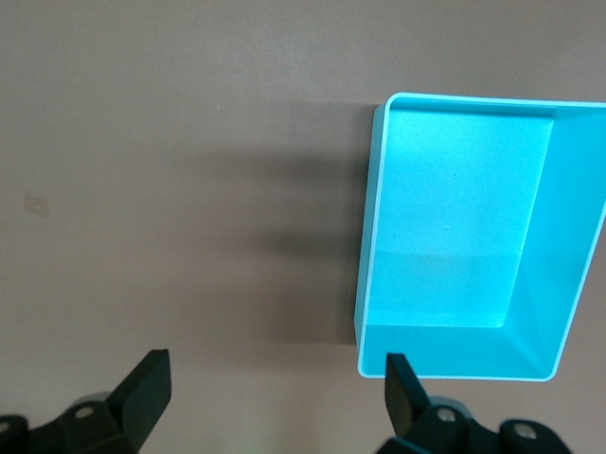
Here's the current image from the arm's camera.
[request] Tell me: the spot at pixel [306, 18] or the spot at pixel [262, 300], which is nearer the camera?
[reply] the spot at pixel [306, 18]
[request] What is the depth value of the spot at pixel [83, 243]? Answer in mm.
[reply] 488 millimeters
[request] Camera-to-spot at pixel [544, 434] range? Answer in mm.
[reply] 94 millimeters
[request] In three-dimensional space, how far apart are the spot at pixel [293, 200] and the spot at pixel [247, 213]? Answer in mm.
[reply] 62 millimeters
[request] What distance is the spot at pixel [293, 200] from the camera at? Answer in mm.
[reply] 474 millimeters
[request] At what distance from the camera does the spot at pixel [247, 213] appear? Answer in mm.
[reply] 479 millimeters
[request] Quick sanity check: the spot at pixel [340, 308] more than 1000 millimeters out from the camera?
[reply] no
